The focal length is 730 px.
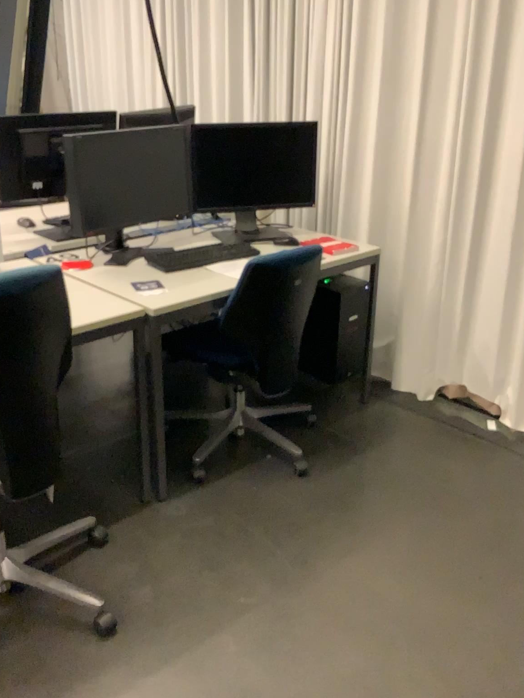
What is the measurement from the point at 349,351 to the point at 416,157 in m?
0.87

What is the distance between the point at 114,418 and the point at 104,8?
2.85 meters

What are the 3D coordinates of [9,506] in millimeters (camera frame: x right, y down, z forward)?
(-839, 526, 2419)

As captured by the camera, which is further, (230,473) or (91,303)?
(230,473)

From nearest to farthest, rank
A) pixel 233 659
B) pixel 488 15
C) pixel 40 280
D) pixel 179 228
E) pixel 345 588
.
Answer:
1. pixel 40 280
2. pixel 233 659
3. pixel 345 588
4. pixel 488 15
5. pixel 179 228

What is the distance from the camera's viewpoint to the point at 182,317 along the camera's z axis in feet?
8.34

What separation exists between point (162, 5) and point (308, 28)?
1186mm

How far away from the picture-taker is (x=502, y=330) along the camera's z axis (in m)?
3.01

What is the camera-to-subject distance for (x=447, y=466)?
2.87 meters

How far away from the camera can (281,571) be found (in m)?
2.26

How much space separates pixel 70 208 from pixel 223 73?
154 cm

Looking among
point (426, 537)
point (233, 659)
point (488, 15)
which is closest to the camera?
point (233, 659)

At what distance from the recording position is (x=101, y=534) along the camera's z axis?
94.2 inches

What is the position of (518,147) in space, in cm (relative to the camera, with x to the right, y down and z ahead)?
(96, -75, 272)

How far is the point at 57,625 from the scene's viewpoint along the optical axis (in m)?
2.02

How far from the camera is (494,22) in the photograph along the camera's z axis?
268 cm

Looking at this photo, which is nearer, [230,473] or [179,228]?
[230,473]

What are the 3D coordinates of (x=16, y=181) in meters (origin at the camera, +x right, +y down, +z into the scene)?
(-1.04, -0.71, 3.02)

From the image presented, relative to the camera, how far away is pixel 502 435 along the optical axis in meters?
3.10

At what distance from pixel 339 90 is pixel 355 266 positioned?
86 cm

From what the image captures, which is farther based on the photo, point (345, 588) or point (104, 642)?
point (345, 588)

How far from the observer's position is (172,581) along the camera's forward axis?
2.20m

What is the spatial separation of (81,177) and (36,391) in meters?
1.14
